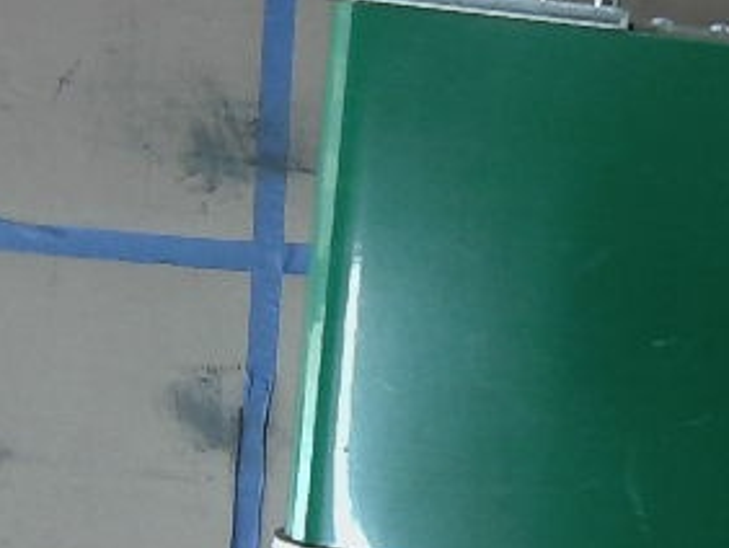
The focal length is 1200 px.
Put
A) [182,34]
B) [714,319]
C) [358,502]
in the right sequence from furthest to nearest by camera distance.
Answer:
[182,34] > [358,502] > [714,319]

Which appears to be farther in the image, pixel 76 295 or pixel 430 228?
pixel 76 295

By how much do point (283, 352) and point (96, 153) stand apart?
8.9cm

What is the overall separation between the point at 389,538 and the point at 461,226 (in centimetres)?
8.9

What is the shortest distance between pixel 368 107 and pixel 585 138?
5.8 cm

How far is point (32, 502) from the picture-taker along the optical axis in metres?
0.43

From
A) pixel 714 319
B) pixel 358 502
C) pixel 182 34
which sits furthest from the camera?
pixel 182 34

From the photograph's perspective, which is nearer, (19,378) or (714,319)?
(714,319)

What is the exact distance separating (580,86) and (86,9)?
7.00 inches

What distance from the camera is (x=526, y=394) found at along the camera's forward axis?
32.2 centimetres

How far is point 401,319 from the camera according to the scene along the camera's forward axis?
328mm

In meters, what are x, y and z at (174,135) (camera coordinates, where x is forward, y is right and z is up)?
(0.408, -0.061, 0.045)

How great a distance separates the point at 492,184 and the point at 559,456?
7.6 centimetres

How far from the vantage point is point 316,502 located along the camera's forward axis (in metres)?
0.34

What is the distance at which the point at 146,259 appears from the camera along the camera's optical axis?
41.3 centimetres

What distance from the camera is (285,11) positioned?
39.8cm

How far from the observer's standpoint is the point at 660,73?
1.013 feet

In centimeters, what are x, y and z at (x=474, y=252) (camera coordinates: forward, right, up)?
(32.3, 2.9, 0.6)

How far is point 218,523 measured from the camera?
416 mm

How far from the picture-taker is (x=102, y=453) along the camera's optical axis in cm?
42.2

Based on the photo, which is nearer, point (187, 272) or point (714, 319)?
point (714, 319)

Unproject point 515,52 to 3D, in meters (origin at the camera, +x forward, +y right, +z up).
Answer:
(0.315, 0.040, 0.058)

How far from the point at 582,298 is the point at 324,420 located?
0.258 feet
